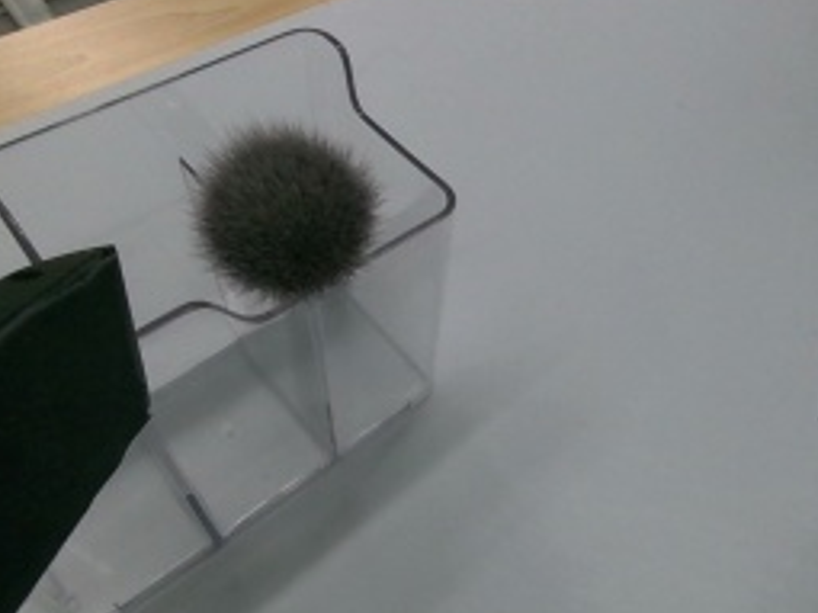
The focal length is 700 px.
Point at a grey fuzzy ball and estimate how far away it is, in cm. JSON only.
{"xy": [290, 207], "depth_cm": 10.1}
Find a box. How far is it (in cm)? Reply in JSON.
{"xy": [248, 402], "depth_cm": 17.5}
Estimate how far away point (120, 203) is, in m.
0.17
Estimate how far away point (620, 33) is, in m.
0.36
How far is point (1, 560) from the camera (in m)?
0.06
